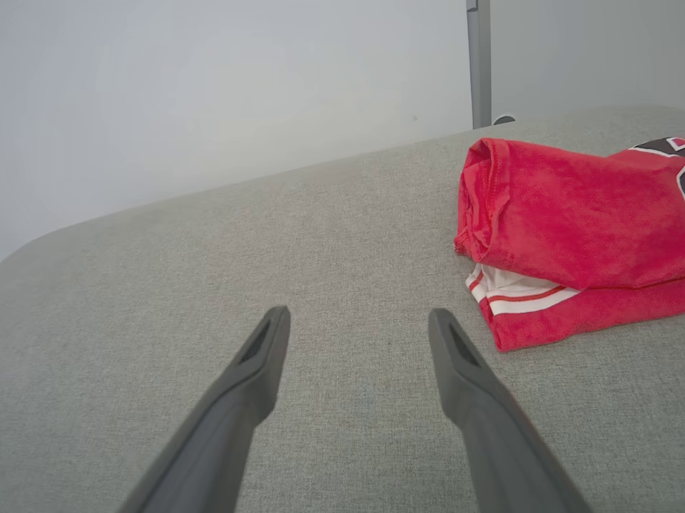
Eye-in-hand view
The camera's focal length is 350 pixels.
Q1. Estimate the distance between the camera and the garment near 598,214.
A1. Around 227 mm.

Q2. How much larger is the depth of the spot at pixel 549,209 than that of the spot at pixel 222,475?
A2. 185 mm behind.

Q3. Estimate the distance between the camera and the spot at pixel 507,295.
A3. About 231 mm.

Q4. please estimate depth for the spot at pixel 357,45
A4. About 568 mm.

